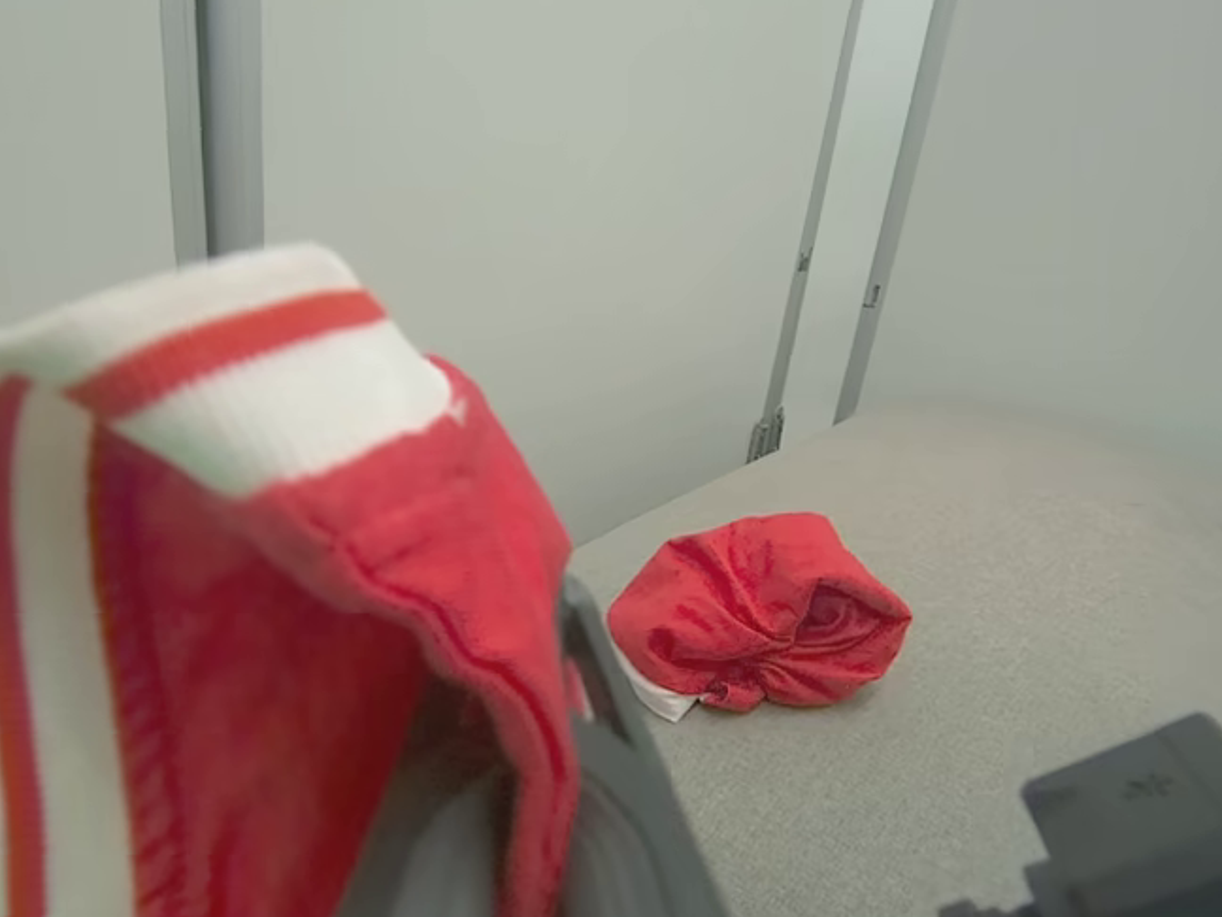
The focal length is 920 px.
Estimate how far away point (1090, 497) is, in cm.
90.5
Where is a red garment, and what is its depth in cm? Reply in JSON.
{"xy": [755, 617], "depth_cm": 51.7}
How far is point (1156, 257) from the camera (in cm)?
121.7
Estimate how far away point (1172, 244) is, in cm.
120.3
